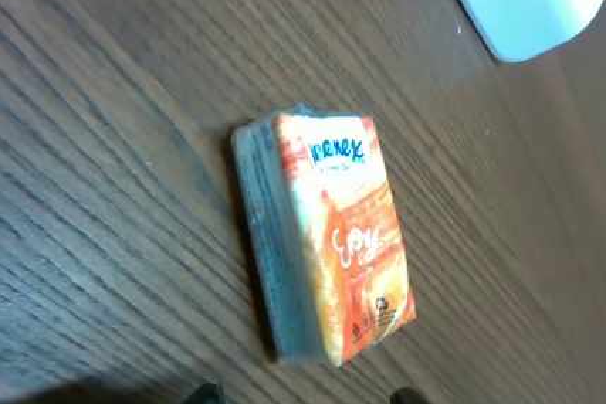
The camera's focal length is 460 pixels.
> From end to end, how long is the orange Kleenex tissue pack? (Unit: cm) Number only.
7.4
